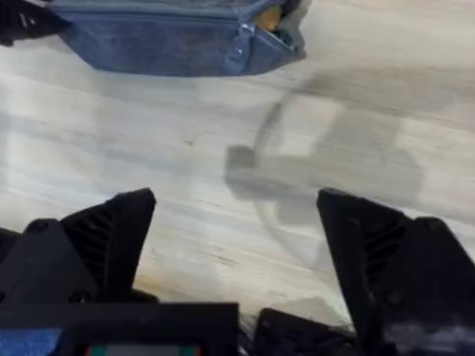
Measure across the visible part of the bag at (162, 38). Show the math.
Real span ≈ 21.2 cm
Edges: (61, 38), (290, 38)
Span in the image = 290 − 61 = 229 px
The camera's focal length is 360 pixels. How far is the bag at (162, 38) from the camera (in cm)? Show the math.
Distance = focal length × real span / span in the image = 360 × 21.2 / 229 = 33.3 cm
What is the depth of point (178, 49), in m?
0.319
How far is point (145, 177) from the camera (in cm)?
41.8
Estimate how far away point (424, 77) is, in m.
0.341
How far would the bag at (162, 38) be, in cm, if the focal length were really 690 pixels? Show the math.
Distance = focal length × real span / span in the image = 690 × 21.2 / 229 = 63.9 cm
